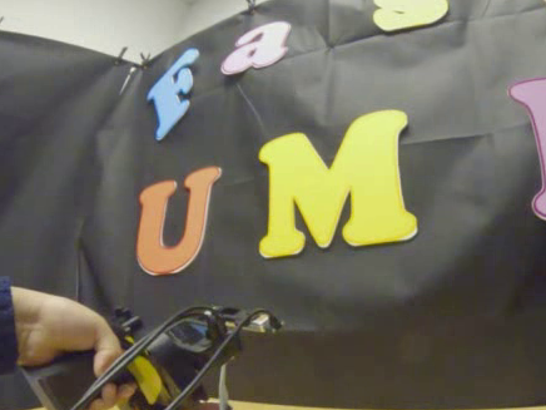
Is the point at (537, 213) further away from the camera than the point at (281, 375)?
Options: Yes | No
No
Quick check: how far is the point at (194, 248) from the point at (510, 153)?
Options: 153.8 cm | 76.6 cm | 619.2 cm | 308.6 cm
76.6 cm
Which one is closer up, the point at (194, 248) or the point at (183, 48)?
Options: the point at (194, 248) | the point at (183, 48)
the point at (194, 248)
